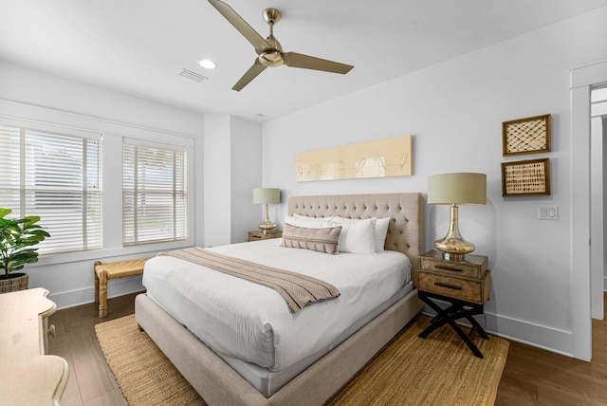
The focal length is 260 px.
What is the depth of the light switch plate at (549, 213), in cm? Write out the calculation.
Edge pixels: (537, 212), (558, 212)
Actual size ≈ 17.3 cm
Size in the image = 558 - 537 = 21 px
Distance from the camera = focal length * actual size / size in the image = 260 * 17.3 / 21 = 214.2 cm
